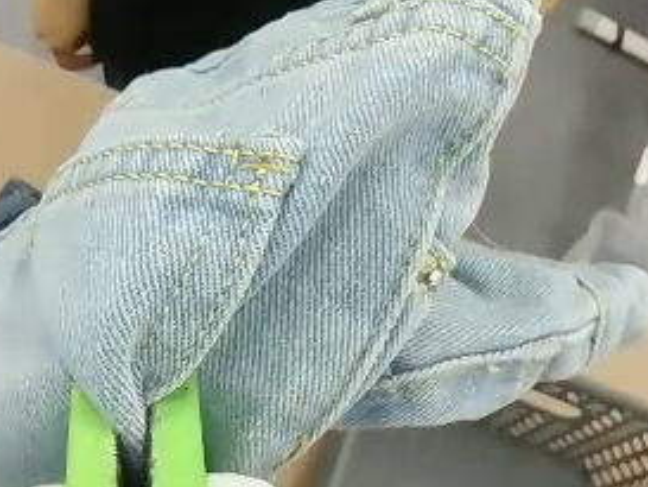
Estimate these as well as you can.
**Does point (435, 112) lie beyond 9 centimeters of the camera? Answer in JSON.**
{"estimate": true}

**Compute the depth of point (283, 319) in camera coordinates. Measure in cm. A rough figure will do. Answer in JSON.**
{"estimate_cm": 13}

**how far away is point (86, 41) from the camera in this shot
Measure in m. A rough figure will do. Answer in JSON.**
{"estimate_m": 0.81}

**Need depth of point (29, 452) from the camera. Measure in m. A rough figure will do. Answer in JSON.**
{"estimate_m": 0.14}

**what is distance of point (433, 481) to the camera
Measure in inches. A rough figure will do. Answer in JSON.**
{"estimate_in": 23}

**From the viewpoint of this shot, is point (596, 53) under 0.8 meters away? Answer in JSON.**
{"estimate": false}

